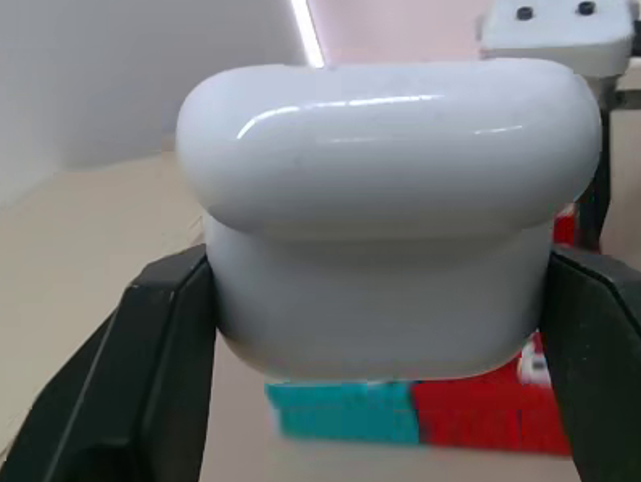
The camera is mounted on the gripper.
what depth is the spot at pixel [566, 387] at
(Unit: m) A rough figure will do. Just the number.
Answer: 0.09
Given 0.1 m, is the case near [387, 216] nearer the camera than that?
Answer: yes
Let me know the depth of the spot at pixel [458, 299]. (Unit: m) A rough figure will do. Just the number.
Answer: 0.09
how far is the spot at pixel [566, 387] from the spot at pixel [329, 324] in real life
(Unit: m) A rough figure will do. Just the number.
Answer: 0.03
